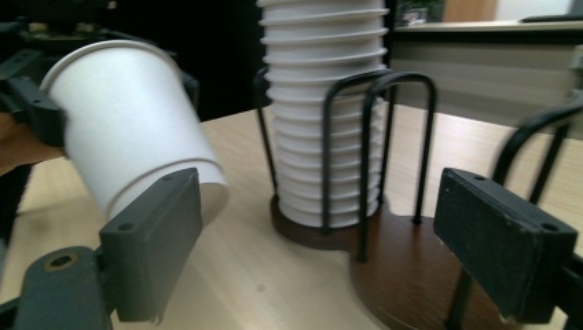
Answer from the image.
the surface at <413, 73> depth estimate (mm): 186
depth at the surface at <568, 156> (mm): 351
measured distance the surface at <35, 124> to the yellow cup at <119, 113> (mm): Not in this picture.
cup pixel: <129, 131>
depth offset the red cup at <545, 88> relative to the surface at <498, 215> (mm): Not in this picture.
